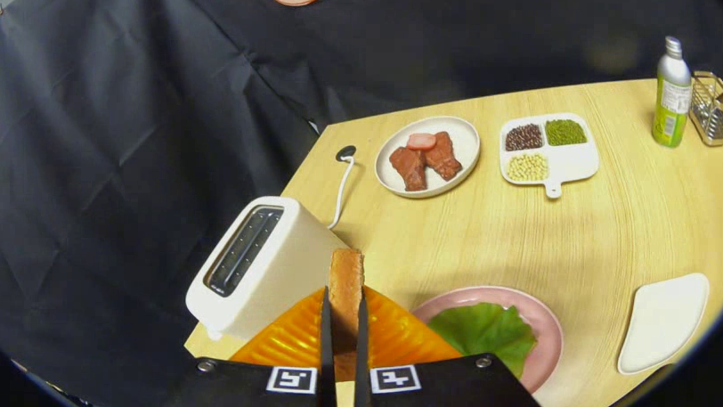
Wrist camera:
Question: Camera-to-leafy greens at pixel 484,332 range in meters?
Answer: 0.273m.

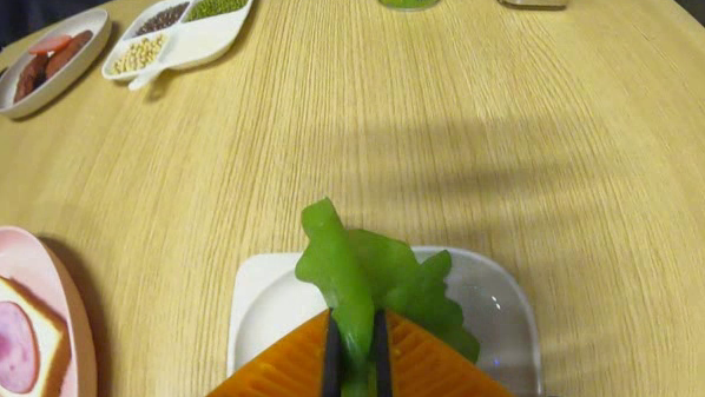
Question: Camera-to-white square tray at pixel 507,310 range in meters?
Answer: 0.164m.

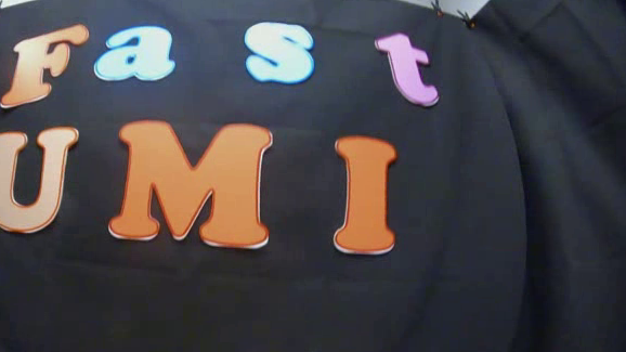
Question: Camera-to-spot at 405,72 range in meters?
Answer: 1.057m.

